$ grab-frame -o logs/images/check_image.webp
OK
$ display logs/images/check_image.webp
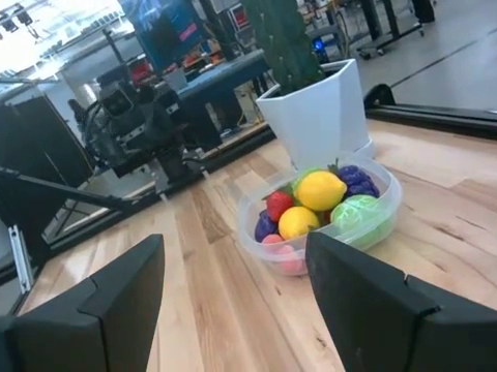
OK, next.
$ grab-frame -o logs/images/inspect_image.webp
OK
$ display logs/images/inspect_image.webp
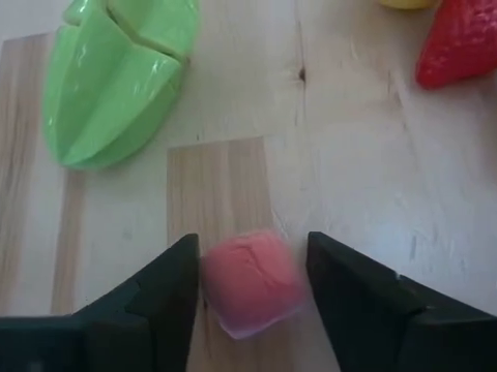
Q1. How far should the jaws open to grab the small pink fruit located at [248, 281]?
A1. 2.7 centimeters

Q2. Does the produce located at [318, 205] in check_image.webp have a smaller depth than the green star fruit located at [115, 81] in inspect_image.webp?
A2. No

